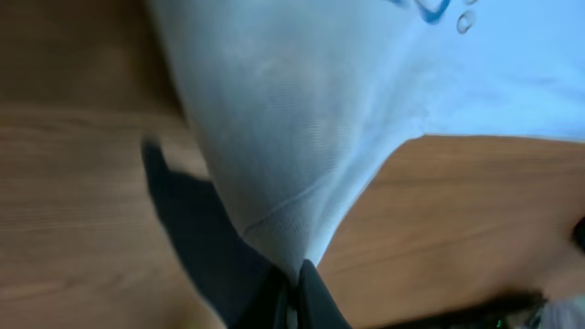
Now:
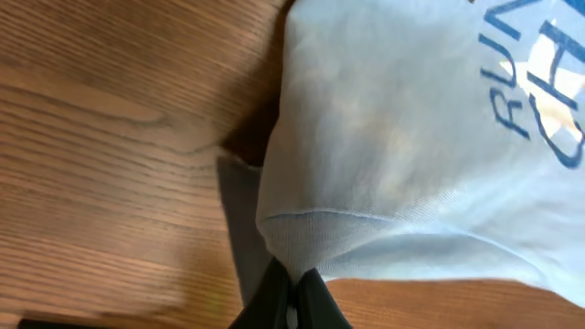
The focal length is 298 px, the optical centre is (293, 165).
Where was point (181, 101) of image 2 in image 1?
[71, 269]
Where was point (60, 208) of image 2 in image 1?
out of view
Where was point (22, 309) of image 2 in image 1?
out of view
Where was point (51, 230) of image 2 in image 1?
out of view
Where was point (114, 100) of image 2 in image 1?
[25, 285]
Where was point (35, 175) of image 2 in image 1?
out of view
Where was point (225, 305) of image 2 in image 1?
out of view
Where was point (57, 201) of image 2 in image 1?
out of view
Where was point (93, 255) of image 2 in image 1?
out of view
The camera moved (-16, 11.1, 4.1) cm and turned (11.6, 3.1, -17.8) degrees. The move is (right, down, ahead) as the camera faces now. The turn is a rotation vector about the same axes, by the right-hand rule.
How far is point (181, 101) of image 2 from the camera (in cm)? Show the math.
Match in image 1: (71, 269)
Lens distortion: small
Without the rotation = (71, 269) rotated by (-11.6, -3.1, 17.8) degrees = (-7, 260)
Disparity in x = -7 - 181 = -188 px
Pixels from centre = -7 - 293 = -300 px
Depth = (focal length · move right - pixels from centre · move ahead) / disparity = (298 · (-16) - (-300) · 4.1) / (-188) = (-4768 - (-1230)) / (-188) = -3538 / (-188) = 18.8 cm
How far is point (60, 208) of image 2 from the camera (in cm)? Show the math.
Match in image 1: out of view, so can't triangulate
Estimated depth ≈ 20.0 cm
